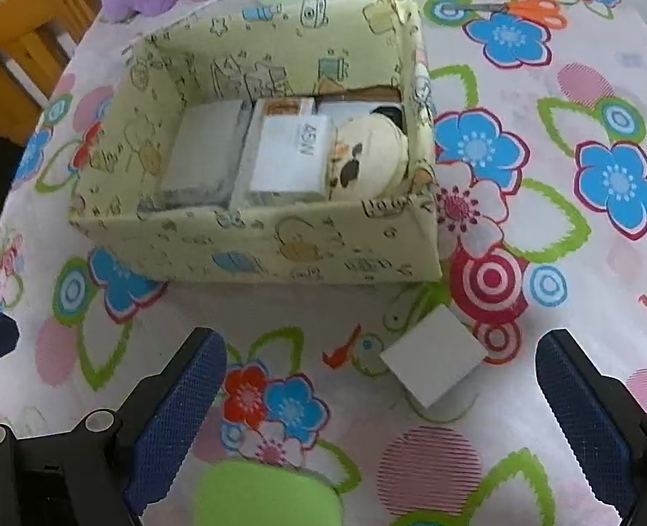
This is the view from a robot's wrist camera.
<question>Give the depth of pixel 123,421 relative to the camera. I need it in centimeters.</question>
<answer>Approximately 7.7 centimeters.</answer>
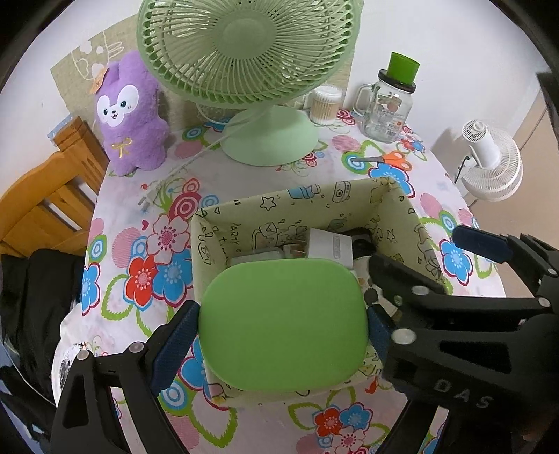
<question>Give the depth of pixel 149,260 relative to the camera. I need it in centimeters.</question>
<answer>Approximately 24.9 centimeters.</answer>
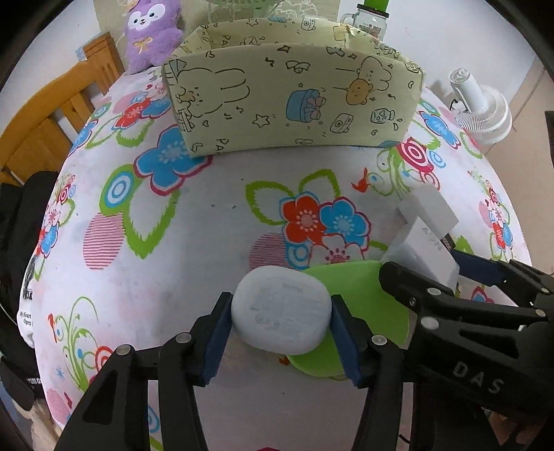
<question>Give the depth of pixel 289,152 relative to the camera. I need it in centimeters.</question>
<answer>Approximately 17.6 centimeters.</answer>
